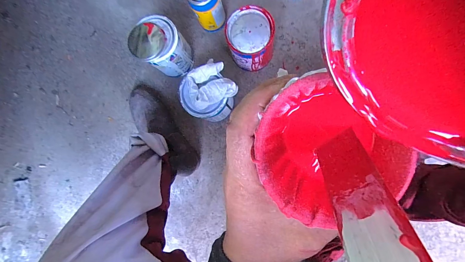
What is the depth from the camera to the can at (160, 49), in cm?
59.7
